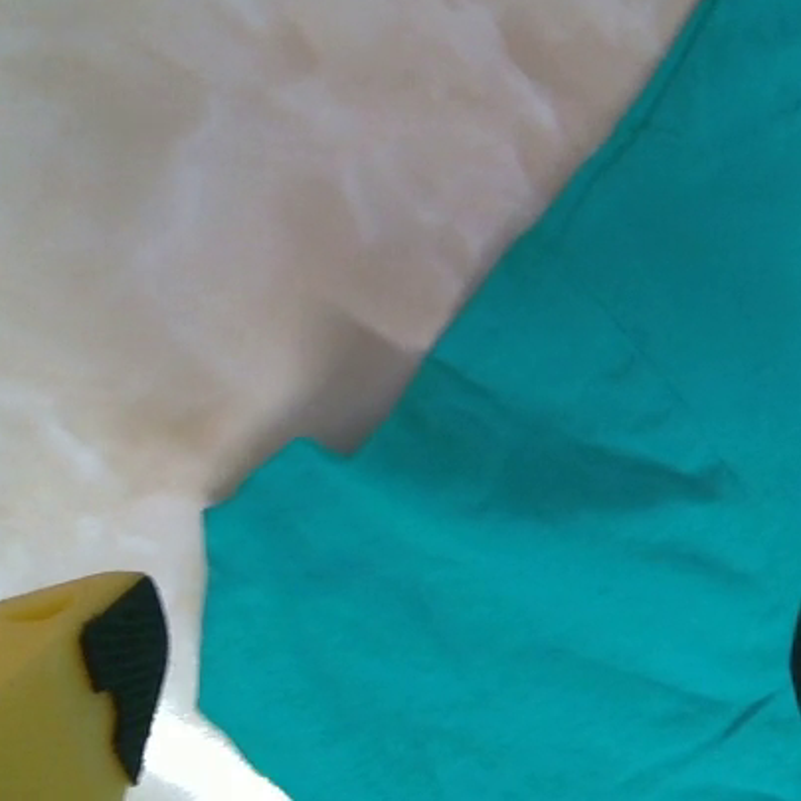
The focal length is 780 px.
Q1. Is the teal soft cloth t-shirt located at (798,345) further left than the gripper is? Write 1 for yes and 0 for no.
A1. 0

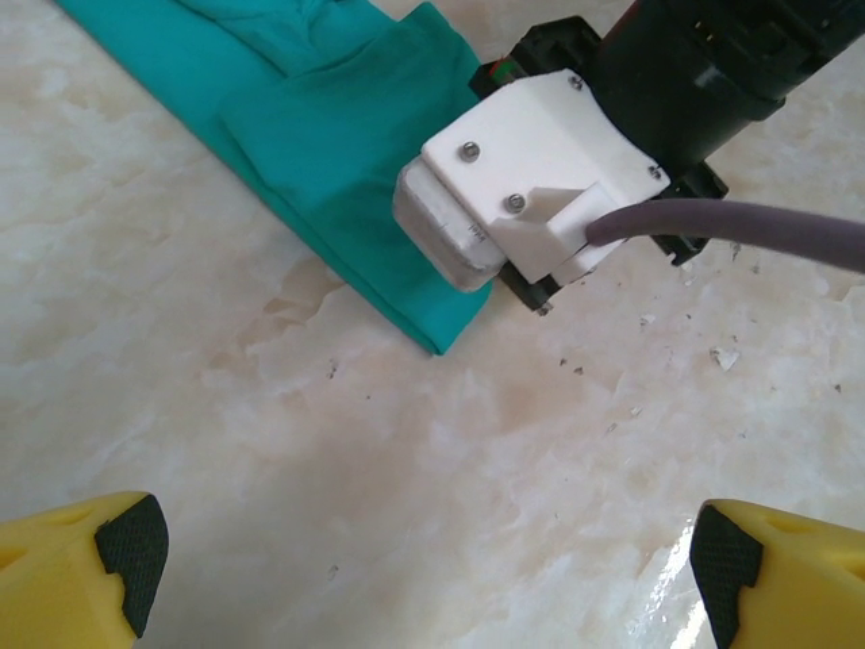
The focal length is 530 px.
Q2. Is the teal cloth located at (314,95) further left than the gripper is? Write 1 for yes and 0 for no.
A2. 1

